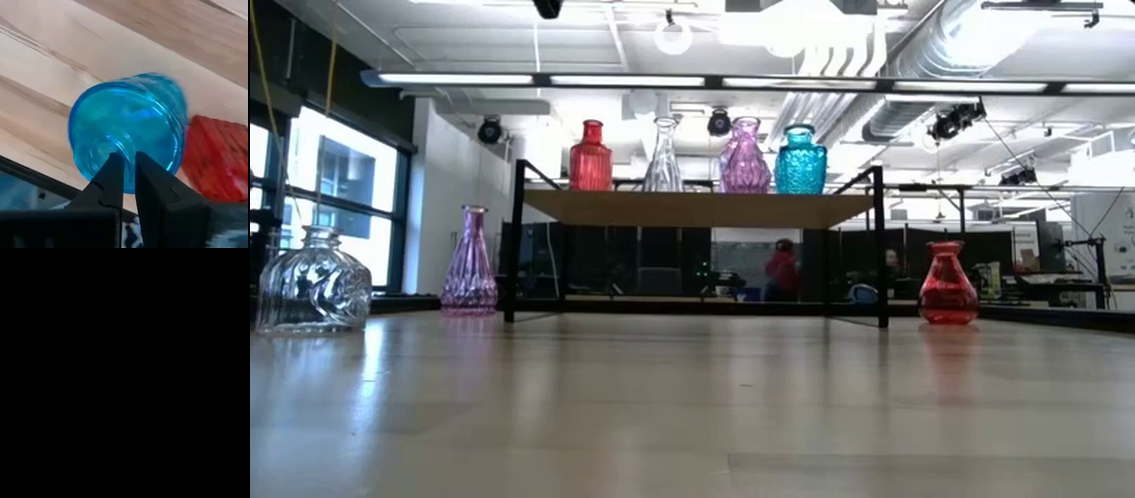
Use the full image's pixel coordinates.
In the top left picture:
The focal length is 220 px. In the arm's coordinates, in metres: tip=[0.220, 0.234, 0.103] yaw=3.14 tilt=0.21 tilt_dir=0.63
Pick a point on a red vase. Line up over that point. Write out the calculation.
Red vase: at (226, 162)
Where the gripper would land: (139, 89)
Gap right in the picture ≈ 0.069 m
Gap up in the picture ≈ -0.033 m
Picture right, in the arm's axes = (cos(yaw), sin(yaw)) = (cos(3.14), sin(3.14)) = (-1.000, 0.002)
Picture up, in the arm's axes = (-sin(yaw), cos(yaw)) = (-0.002, -1.000)
Move = gap right × picture right + gap up × picture up = 0.069 × (-1.000, 0.002) + (-0.033) × (-0.002, -1.000) = (-0.069, 0.033) m
Target = tip + move = (0.220, 0.234) + (-0.069, 0.033) = (0.151, 0.267) m
Distance to move = √((-0.069)² + 0.033²) = 0.076 m
Lined up before the move (within 0.02 m)? 0.076 ≥ 0.02, so no
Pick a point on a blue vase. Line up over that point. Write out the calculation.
Blue vase: at (130, 134)
Where the gripper would land: (139, 89)
Gap right in the picture ≈ 0.000 m
Gap up in the picture ≈ 0.010 m (measured parallel to the ground, though from here the point appears below the landing spot)
Picture right, in the arm's axes = (cos(yaw), sin(yaw)) = (cos(3.14), sin(3.14)) = (-1.000, 0.002)
Picture up, in the arm's axes = (-sin(yaw), cos(yaw)) = (-0.002, -1.000)
Move = gap right × picture right + gap up × picture up = 0.000 × (-1.000, 0.002) + 0.010 × (-0.002, -1.000) = (0.000, -0.010) m
Target = tip + move = (0.220, 0.234) + (0.000, -0.010) = (0.220, 0.224) m
Distance to move = √(0.000² + (-0.010)²) = 0.010 m
Lined up before the move (within 0.02 m)? 0.010 < 0.02, so yes
